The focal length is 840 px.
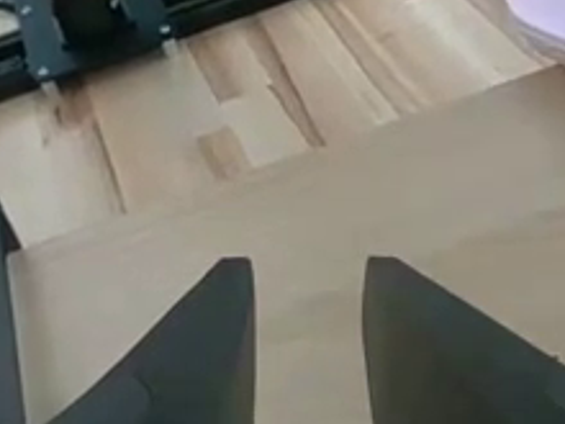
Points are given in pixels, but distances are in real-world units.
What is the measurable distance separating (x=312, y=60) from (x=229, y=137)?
10.3 centimetres

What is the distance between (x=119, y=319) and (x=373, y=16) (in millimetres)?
451

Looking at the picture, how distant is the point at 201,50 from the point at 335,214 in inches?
15.51

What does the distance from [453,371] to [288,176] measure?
29.6cm

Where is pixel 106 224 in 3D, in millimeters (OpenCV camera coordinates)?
(-77, 5, 365)

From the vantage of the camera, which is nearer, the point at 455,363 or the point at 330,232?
the point at 455,363

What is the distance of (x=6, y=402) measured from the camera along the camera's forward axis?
0.886ft

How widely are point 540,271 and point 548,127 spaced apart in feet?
0.261

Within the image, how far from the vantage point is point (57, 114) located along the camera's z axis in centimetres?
67.7

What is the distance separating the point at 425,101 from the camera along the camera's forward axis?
62.2cm

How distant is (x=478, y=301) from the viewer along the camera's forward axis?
0.313m

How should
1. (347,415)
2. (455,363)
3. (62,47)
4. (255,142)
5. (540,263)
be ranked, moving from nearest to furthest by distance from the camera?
(455,363), (347,415), (540,263), (255,142), (62,47)

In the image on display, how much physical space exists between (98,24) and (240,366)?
663 millimetres

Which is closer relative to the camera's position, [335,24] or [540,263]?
[540,263]

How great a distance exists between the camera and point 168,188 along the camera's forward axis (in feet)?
1.968

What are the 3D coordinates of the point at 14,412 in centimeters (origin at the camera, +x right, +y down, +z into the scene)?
(-8.6, 6.4, 26.9)

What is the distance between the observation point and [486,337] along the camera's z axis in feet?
0.272

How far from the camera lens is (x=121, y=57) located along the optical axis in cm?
70.3

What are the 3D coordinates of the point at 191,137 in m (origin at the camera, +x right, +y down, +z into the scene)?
(-0.070, -0.057, 0.635)

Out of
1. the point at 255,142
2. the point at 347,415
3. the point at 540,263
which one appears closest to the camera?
the point at 347,415

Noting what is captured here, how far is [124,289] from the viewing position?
341 millimetres

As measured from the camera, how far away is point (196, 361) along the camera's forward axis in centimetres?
7.6
